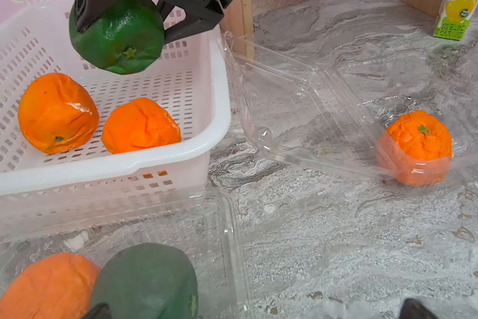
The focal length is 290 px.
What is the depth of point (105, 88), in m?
0.435
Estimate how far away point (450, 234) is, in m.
0.247
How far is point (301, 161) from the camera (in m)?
0.318
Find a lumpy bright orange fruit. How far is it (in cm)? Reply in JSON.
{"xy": [45, 300], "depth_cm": 16.9}
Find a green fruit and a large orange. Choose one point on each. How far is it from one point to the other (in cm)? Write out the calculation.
Green fruit: at (120, 44), depth ≈ 25.3 cm
Large orange: at (56, 107), depth ≈ 29.8 cm
Gap in the image plane ≈ 9.7 cm
Depth gap = 29.8 − 25.3 = 4.5 cm
Distance = √(gap in the image plane² + depth gap²) = √(9.7² + 4.5²) = 10.7 cm
